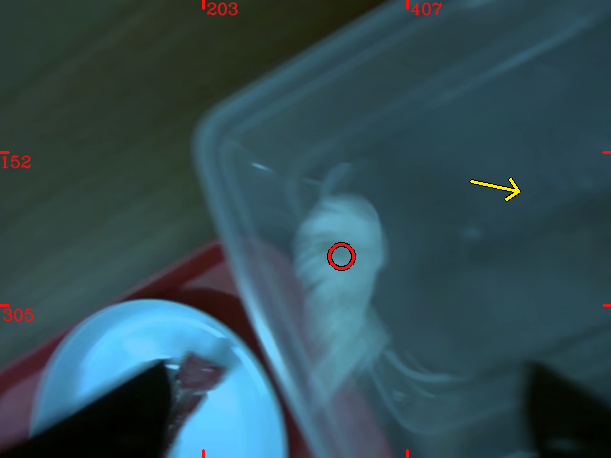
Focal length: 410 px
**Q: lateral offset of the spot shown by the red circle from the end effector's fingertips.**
left 0.5cm

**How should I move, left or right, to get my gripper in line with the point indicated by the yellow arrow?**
right

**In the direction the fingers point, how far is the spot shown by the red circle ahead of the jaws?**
15.8cm

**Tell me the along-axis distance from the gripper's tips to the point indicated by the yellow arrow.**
16.0cm

